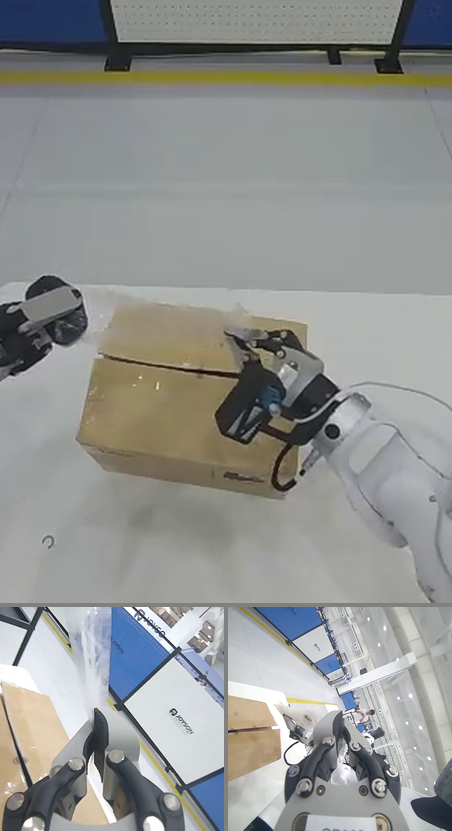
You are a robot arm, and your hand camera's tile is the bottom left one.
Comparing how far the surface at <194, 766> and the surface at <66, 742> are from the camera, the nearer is the surface at <66, 742>.
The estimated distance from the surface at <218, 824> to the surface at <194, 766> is 76 centimetres.
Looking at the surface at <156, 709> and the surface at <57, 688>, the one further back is the surface at <156, 709>.
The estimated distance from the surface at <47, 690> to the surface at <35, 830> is 169 centimetres.
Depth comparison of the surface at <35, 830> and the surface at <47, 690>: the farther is the surface at <47, 690>.
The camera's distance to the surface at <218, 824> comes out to 210 centimetres.
